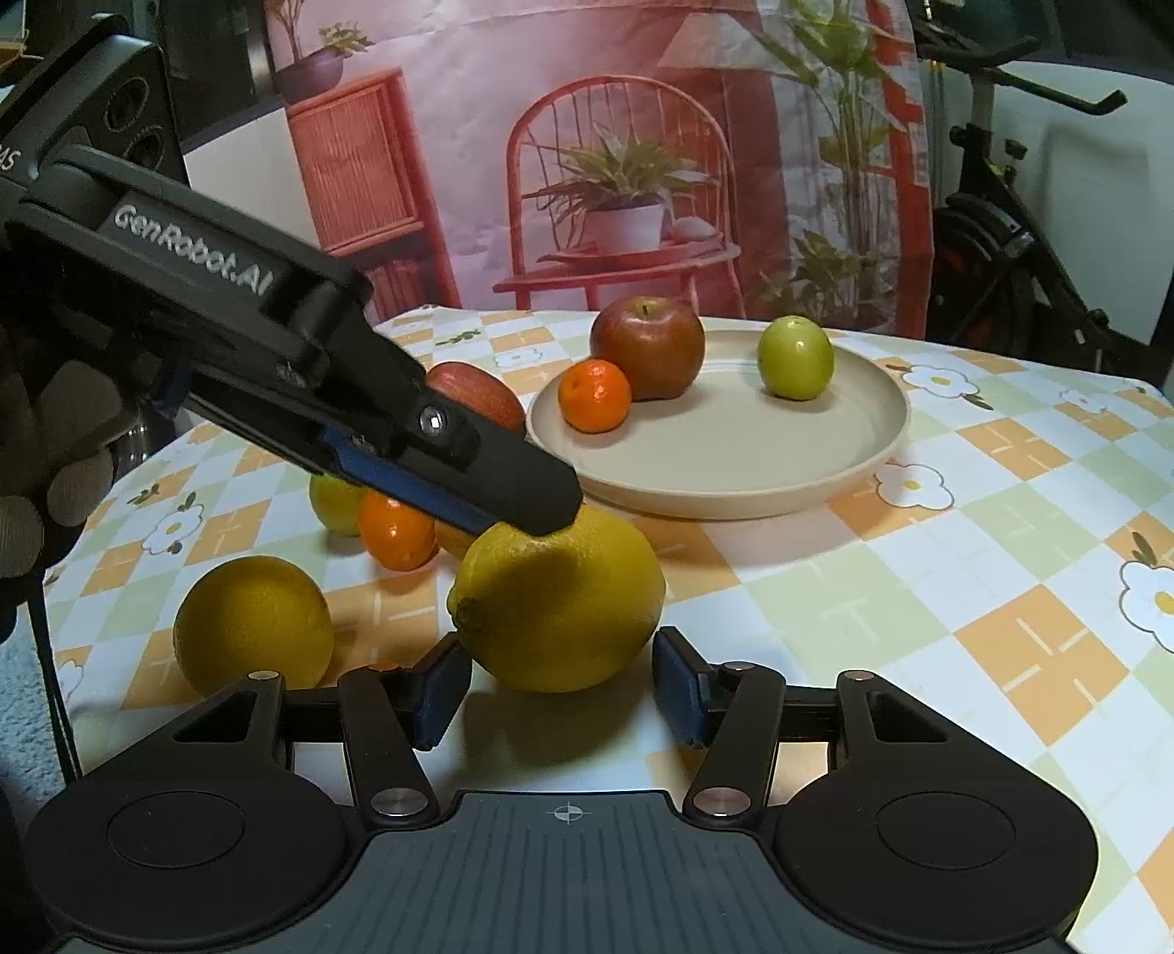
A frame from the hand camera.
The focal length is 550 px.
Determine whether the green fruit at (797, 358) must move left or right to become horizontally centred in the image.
left
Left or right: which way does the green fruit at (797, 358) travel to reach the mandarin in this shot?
left
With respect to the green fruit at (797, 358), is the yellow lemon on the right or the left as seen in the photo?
left
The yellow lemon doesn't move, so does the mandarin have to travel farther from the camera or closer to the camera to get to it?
closer
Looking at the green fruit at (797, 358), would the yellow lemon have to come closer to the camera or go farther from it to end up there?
farther
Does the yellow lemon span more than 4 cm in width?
yes
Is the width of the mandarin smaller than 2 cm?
no
